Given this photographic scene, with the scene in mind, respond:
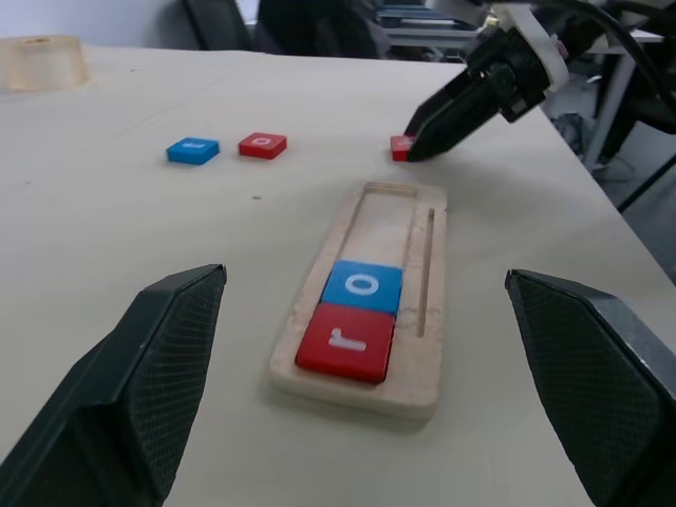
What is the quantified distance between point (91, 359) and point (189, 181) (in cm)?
24.4

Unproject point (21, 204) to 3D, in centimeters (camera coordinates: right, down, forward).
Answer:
(-19.5, -3.2, 25.7)

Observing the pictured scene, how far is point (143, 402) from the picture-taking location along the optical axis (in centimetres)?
6.2

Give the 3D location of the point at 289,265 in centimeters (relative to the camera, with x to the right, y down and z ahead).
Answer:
(-2.3, 0.5, 20.7)

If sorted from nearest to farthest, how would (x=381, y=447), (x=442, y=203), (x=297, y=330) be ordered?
(x=381, y=447)
(x=297, y=330)
(x=442, y=203)

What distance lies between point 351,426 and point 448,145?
23.0 centimetres

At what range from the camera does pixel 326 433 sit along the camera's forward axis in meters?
0.133

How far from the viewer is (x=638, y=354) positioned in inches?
2.48

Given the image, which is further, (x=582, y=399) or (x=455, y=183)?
(x=455, y=183)

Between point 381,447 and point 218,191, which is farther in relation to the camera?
point 218,191

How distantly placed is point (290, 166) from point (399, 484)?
9.41 inches

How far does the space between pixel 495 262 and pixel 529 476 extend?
0.114 m

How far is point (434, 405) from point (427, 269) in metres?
0.074

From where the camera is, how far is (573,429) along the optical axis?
7.6 cm

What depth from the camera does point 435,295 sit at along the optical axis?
0.179m

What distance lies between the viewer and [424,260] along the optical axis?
0.666 feet

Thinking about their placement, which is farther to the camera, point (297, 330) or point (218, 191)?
point (218, 191)

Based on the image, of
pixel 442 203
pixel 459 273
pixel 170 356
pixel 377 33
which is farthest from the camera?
pixel 377 33

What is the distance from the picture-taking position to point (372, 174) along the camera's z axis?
298 millimetres

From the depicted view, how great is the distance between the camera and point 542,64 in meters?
0.254

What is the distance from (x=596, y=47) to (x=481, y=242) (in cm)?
16.0

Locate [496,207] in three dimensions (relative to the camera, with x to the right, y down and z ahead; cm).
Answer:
(10.0, -3.0, 26.0)

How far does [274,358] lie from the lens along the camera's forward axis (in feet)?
0.492
